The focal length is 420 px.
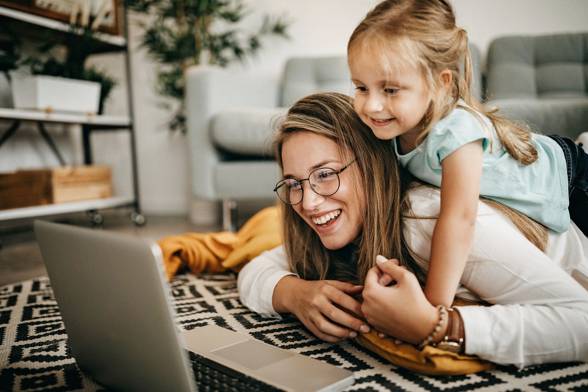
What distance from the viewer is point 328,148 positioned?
770 millimetres

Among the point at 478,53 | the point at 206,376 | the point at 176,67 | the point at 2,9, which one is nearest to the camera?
the point at 206,376

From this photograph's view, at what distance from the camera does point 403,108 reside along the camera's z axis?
0.64 m

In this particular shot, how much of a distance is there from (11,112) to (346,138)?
1.65 metres

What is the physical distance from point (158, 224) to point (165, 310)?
2.03 metres

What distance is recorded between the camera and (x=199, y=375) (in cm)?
56

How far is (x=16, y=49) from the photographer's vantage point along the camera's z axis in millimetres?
2244

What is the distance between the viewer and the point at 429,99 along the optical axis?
2.17ft

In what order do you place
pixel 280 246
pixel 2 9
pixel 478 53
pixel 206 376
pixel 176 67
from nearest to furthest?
pixel 206 376, pixel 280 246, pixel 2 9, pixel 478 53, pixel 176 67

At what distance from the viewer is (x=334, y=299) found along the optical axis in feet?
2.32

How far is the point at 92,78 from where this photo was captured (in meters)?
2.15

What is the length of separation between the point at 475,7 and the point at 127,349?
2487 mm

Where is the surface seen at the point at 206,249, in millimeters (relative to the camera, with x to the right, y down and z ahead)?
(-267, 163, 1283)

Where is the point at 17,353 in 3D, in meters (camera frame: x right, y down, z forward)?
(-0.47, 0.27, 0.72)

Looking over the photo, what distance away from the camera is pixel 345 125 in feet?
2.55

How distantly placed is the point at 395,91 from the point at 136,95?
2630mm

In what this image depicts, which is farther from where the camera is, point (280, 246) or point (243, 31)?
point (243, 31)

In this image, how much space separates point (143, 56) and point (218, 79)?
1217 mm

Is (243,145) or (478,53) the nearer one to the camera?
(243,145)

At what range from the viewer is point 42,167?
90.0 inches

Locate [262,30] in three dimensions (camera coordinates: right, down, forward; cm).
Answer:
(-20, -103, 261)

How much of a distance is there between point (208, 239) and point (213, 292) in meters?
0.25
